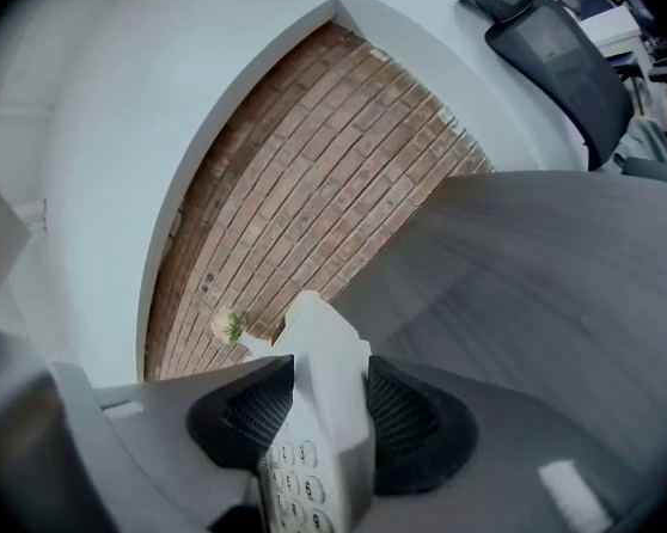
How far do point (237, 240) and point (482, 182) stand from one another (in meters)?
0.82

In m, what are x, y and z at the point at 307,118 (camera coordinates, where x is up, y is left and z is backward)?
(0.492, 0.083, -0.502)

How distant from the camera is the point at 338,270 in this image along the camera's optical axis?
2.247ft

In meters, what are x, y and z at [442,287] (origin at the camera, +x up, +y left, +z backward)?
(-0.039, -0.208, -0.311)

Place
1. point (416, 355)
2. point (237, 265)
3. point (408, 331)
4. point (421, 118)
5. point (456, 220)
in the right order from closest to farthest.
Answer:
point (416, 355) → point (408, 331) → point (456, 220) → point (421, 118) → point (237, 265)

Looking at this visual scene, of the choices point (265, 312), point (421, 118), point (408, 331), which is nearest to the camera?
point (408, 331)

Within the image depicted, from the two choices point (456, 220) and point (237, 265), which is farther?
point (237, 265)

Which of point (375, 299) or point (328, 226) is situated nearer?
point (375, 299)

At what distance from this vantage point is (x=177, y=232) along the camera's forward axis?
24.51 inches

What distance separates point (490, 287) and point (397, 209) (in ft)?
1.46

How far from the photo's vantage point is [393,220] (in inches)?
24.36

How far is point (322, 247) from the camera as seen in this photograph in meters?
0.66

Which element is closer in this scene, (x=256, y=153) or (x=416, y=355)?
(x=416, y=355)

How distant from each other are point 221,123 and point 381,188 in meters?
0.58

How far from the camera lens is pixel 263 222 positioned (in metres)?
0.62

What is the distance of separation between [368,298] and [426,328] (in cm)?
23.1

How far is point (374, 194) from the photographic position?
590 millimetres

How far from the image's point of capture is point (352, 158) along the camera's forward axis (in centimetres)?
55.0

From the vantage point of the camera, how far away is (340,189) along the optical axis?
0.59 metres

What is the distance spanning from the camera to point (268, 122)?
1.645ft

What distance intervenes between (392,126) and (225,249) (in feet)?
2.50

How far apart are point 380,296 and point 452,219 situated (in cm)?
27.3

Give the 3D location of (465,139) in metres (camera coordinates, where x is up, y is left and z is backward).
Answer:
(0.477, -0.493, -0.507)
